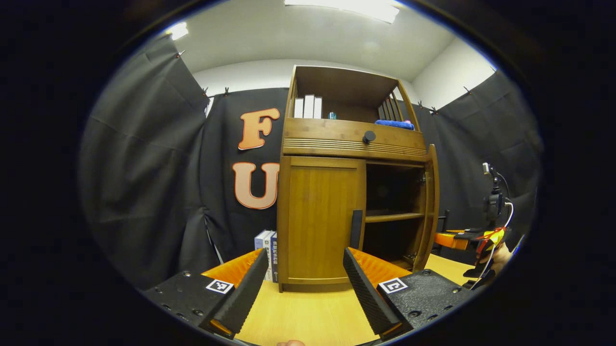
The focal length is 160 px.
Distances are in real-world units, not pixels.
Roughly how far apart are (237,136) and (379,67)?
2.340 meters

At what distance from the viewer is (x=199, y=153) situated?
0.859 meters

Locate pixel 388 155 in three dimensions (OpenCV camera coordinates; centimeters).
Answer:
(28.5, -7.9, 48.3)

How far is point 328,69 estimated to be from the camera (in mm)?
642

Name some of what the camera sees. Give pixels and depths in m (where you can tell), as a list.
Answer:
- cabinet [337,144]: 0.490 m
- desk [308,317]

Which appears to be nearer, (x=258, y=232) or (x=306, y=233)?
(x=306, y=233)

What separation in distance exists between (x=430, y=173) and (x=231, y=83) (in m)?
2.165

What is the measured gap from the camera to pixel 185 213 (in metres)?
0.672

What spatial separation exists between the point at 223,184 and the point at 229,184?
5.6 cm

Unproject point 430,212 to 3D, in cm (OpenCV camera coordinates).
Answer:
(45.7, 15.4, 41.6)

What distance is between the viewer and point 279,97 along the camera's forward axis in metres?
0.999

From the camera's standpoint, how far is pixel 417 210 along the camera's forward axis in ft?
1.668

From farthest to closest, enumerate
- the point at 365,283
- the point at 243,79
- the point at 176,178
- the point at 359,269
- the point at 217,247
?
1. the point at 243,79
2. the point at 217,247
3. the point at 176,178
4. the point at 359,269
5. the point at 365,283

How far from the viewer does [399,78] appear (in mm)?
1695

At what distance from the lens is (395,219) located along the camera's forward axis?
463 millimetres

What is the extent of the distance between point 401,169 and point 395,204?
24.2cm

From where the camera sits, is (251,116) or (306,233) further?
(251,116)

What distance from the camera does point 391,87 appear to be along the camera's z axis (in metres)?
0.694
